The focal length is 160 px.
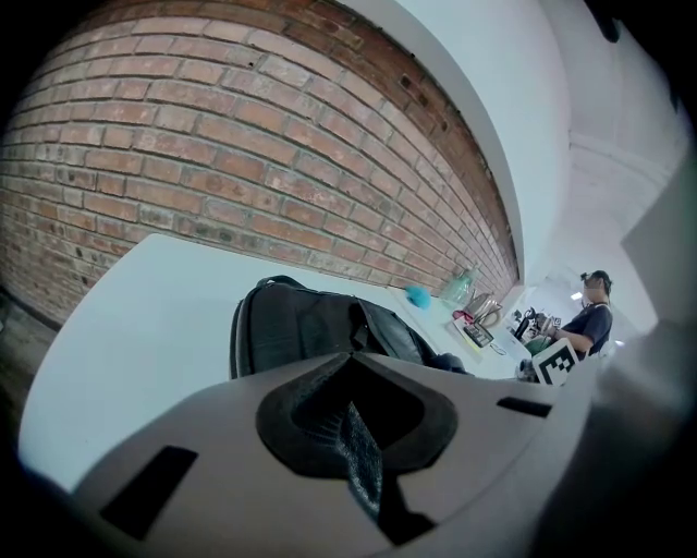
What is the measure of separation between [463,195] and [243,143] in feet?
2.590

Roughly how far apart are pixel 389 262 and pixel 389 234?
116 millimetres

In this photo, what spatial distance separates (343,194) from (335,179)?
0.046 meters

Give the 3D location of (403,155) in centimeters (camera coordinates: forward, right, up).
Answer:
(40.7, 16.4, 35.7)

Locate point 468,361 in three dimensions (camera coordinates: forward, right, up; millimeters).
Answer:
(486, 447, -315)

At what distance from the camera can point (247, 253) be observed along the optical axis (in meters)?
0.407

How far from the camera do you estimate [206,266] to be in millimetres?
301

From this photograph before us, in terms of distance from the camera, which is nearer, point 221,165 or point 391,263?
point 221,165

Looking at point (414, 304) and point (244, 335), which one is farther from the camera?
point (414, 304)

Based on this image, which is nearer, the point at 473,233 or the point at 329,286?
the point at 329,286

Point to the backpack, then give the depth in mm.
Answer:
(317, 334), 145 mm

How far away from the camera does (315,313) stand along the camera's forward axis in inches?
6.68

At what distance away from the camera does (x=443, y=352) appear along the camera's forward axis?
0.476 m

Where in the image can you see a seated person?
[594, 317]

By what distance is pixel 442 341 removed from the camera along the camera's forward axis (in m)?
0.530

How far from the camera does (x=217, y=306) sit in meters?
0.251

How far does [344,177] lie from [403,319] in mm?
480

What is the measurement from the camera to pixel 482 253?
0.916 metres

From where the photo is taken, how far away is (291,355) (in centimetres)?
11.0
